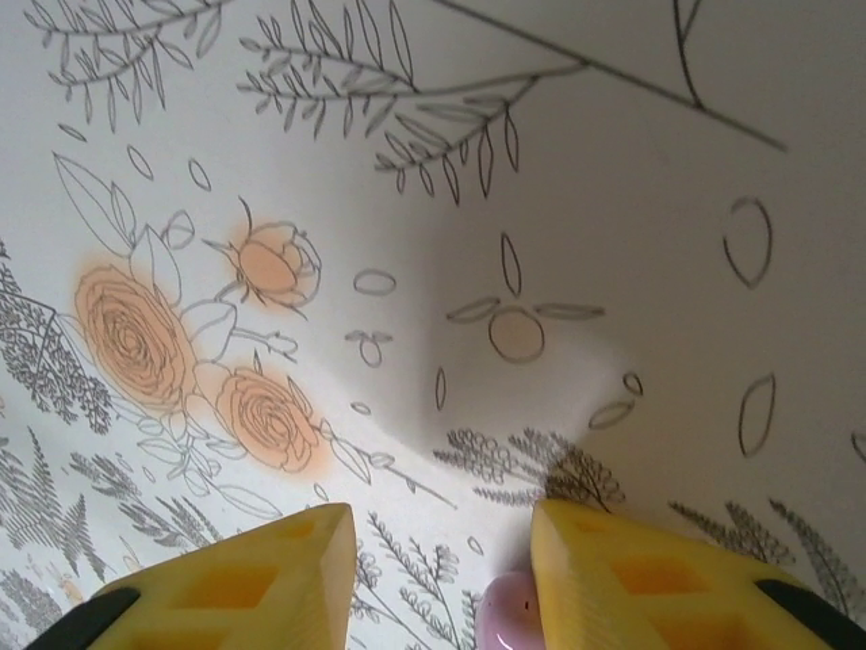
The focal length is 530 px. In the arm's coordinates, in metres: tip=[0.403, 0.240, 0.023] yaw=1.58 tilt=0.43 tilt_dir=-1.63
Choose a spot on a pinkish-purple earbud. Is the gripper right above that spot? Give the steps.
Pinkish-purple earbud: at (504, 614)
Spot straight below the gripper: (464, 491)
Error right in the picture ≈ 0.011 m
Error up in the picture ≈ -0.021 m
Picture right, in the arm's axes = (cos(yaw), sin(yaw)) = (cos(1.58), sin(1.58)) = (-0.009, 1.000)
Picture up, in the arm's axes = (-sin(yaw), cos(yaw)) = (-1.000, -0.009)
Move = error right * picture right + error up * picture up = 0.011 * (-0.009, 1.000) + (-0.021) * (-1.000, -0.009) = (0.021, 0.011) m
Target = tip + move = (0.403, 0.240) + (0.021, 0.011) = (0.424, 0.251) m
Length of the move = sqrt(0.021^2 + 0.011^2) = 0.024 m
Lined up (within 0.02 m)? 0.024 >= 0.02, so no
